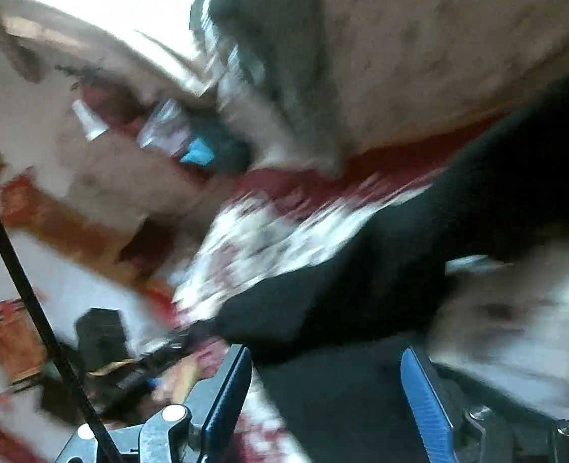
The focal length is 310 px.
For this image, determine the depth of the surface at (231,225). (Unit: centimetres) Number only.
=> 75.6
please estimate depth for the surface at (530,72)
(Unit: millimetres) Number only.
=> 189
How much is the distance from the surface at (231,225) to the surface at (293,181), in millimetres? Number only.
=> 188
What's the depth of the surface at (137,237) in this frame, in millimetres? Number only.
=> 1602
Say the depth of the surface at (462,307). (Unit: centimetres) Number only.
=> 16.5
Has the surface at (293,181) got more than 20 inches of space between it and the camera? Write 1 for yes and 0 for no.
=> 1
